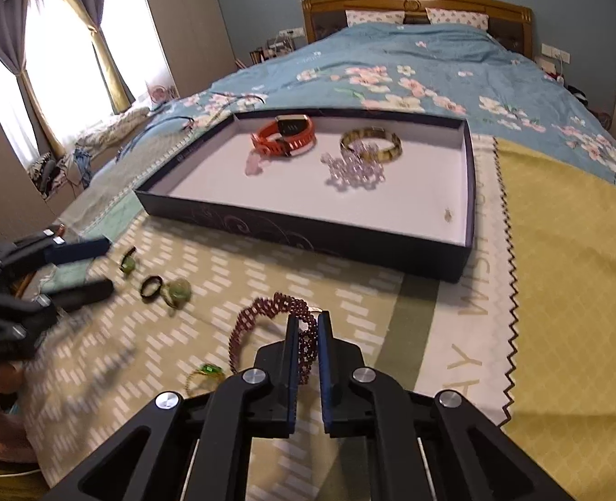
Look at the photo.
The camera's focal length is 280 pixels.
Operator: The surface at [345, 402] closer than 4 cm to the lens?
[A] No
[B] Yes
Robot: [A]
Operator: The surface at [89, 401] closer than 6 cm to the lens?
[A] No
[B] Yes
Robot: [A]
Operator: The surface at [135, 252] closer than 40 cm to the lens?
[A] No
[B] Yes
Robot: [B]
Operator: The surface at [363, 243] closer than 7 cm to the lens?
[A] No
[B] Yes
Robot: [A]
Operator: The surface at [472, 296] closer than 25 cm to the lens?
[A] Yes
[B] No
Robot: [A]
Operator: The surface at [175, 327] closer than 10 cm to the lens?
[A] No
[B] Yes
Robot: [A]
